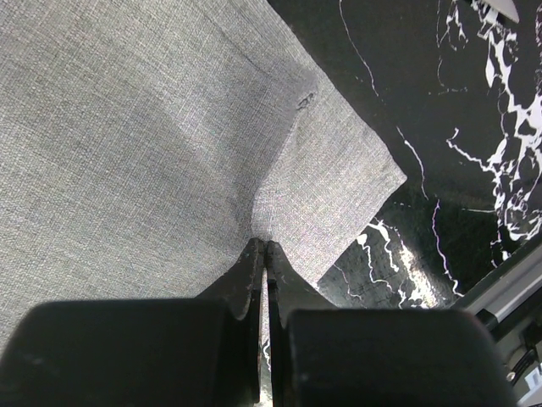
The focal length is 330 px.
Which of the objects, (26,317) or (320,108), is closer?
(26,317)

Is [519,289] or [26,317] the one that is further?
[519,289]

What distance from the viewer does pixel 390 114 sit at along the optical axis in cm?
18.2

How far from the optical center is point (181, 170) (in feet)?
0.50

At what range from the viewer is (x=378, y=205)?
195 millimetres

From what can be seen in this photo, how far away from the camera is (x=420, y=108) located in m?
0.19

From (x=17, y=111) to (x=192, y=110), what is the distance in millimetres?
66

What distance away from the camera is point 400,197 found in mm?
201

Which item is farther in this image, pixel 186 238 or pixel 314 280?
pixel 186 238

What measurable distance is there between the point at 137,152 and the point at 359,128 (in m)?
0.11

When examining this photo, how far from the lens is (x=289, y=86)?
0.16m

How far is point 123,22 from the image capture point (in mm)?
129

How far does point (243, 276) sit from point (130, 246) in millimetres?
77

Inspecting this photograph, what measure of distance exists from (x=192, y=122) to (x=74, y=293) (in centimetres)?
9.5

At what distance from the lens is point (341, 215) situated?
189 millimetres

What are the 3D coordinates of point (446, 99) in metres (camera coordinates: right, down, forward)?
(0.102, -0.063, 0.192)

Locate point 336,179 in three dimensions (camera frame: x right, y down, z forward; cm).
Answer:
(3.5, -1.5, 18.1)
